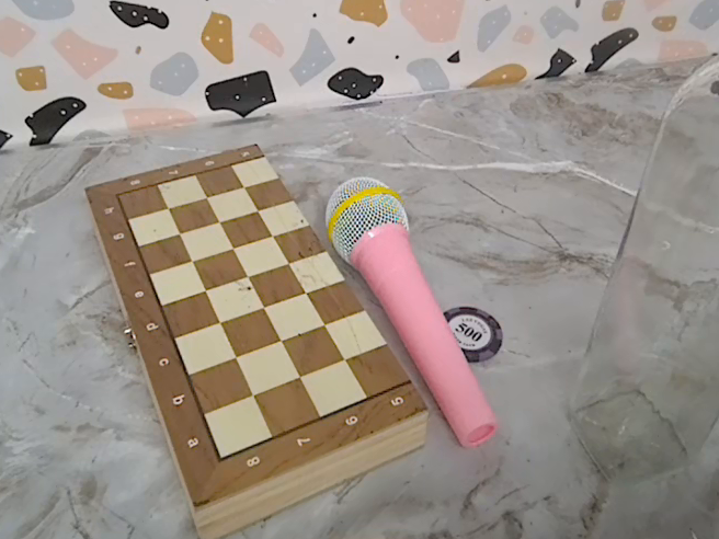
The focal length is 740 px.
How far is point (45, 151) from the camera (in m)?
0.550
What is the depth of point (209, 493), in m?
0.330
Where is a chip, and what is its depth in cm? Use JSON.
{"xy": [470, 331], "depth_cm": 43.8}
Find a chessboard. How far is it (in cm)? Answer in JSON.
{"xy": [254, 342], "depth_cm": 39.0}
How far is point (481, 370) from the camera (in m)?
0.423
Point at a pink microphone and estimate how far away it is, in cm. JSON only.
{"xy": [409, 309], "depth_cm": 41.3}
